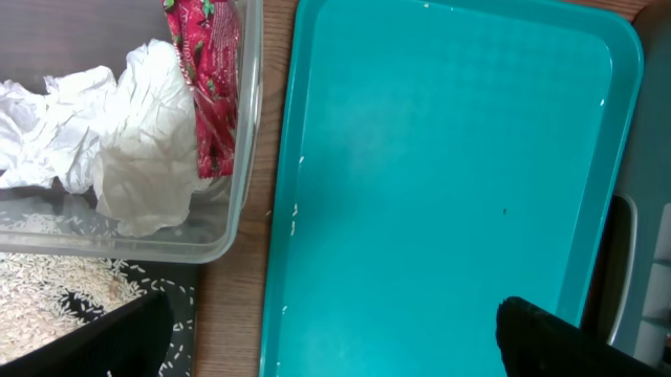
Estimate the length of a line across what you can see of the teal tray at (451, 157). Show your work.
Real size ≈ 30.4 cm
Edge pixels: (277, 176), (608, 207)
Size in pixels = √((608 − 277)² + (207 − 176)²) = 332 px
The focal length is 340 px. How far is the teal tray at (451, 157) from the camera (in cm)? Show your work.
Depth = focal length × real size / size in pixels = 340 × 30.4 / 332 = 31.1 cm
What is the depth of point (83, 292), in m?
0.28
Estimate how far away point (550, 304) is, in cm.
33.7
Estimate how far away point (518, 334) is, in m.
0.09
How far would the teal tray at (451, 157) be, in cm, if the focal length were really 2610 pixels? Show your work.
Depth = focal length × real size / size in pixels = 2610 × 30.4 / 332 = 239.0 cm
